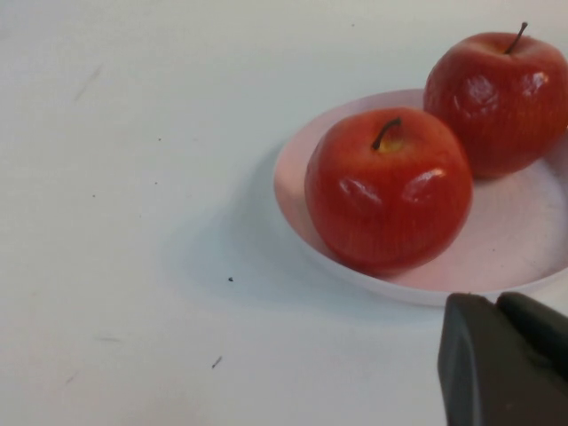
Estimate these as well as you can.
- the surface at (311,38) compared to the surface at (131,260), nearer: the surface at (131,260)
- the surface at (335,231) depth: 246 millimeters
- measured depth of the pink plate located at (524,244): 286 millimeters
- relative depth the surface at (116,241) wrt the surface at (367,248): 88 millimeters
